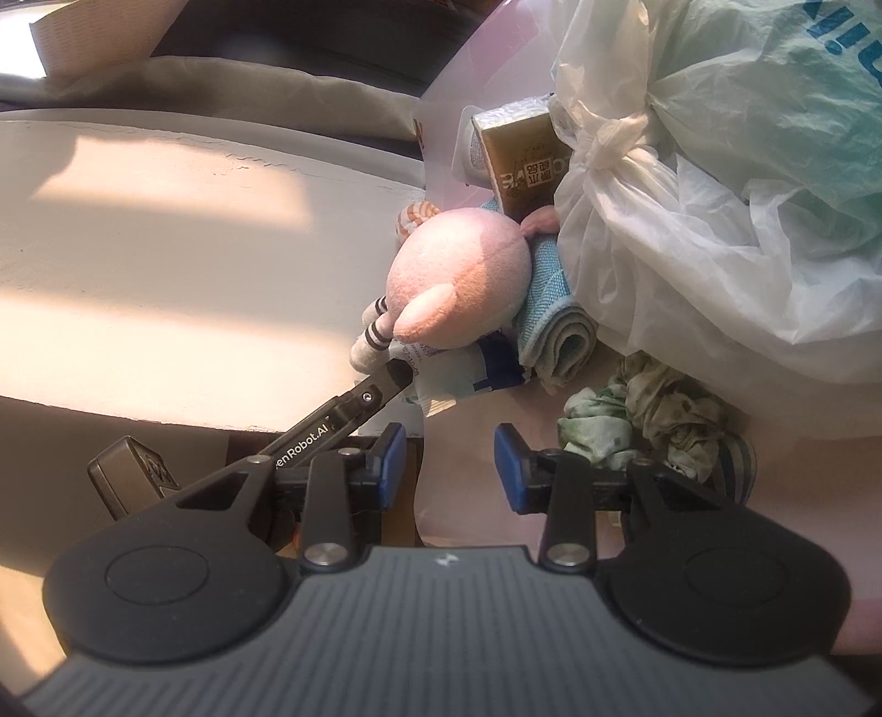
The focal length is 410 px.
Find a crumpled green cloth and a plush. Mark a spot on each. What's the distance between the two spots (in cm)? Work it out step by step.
Crumpled green cloth: pixel (634, 414), depth ≈ 16.3 cm
Plush: pixel (463, 287), depth ≈ 20.9 cm
Gap across the image ≈ 9.3 cm
Depth gap = 20.9 - 16.3 = 4.6 cm
Total distance = √(gap across the image² + depth gap²) = √(9.3² + 4.6²) = 10.4 cm
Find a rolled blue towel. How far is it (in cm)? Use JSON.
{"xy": [552, 331], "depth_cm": 21.3}
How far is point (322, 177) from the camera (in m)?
0.431
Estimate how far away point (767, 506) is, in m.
0.121
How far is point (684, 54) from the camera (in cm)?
9.1
